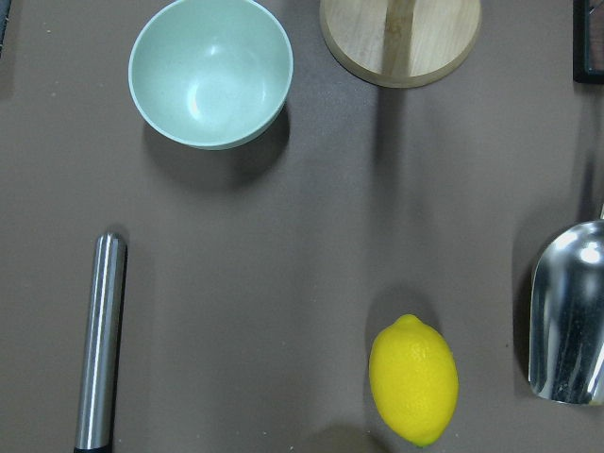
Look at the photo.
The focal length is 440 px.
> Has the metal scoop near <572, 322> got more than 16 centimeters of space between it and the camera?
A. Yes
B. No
A
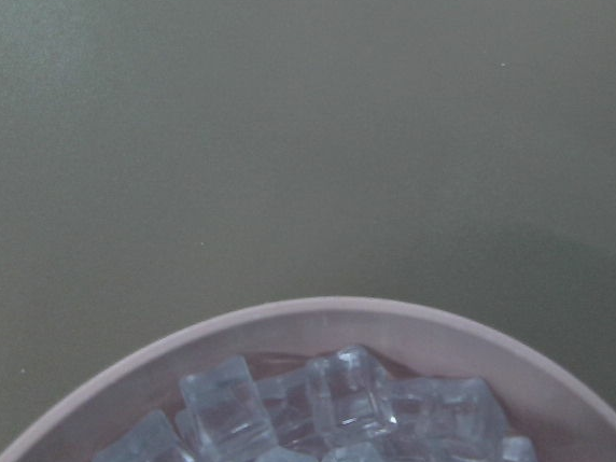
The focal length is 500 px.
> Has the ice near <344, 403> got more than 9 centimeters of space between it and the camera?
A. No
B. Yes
B
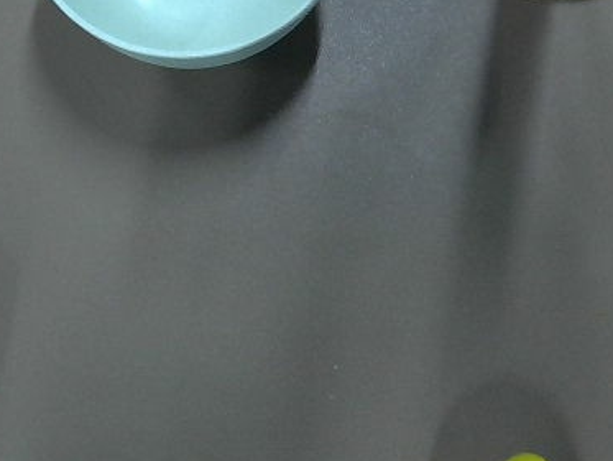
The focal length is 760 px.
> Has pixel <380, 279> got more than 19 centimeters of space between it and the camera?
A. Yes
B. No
A
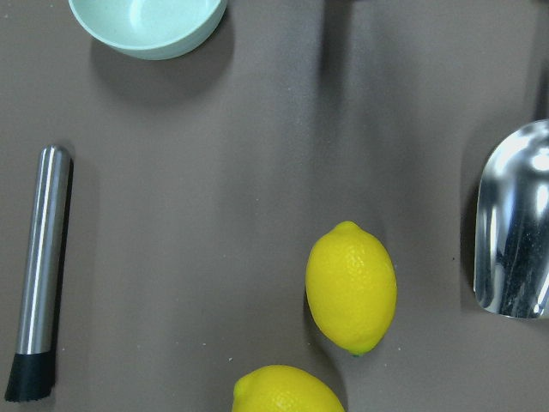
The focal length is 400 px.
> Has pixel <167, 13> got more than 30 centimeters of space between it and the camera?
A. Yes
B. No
A
